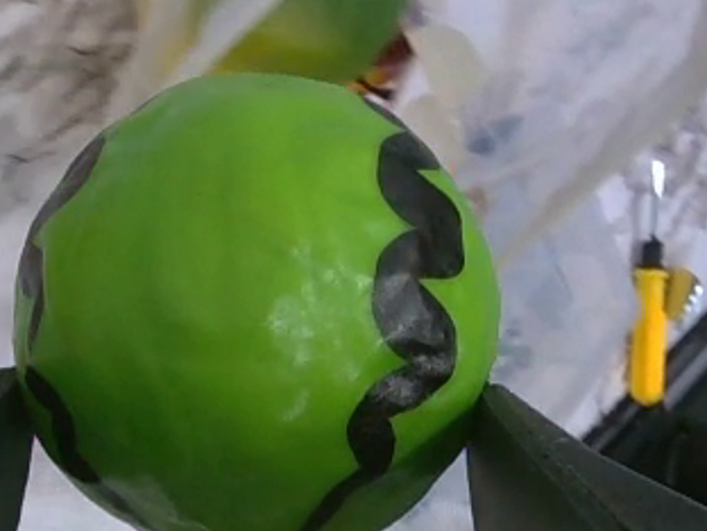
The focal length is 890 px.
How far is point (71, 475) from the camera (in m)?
0.135
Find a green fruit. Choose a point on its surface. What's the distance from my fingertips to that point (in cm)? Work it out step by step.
Where the fingertips would meet: at (242, 406), depth ≈ 14.9 cm
Green fruit: at (261, 296), depth ≈ 11.3 cm
Forward = object depth − fingertip depth = 11.3 − 14.9 = -3.6 cm
Right of the fingertips ≈ 0.4 cm
Down from the fingertips ≈ -1.9 cm
Total distance = √(forward² + right² + down²) = √((-3.6)² + 0.4² + (-1.9)²) = 4.1 cm
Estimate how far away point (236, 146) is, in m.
0.120
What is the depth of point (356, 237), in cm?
11.7
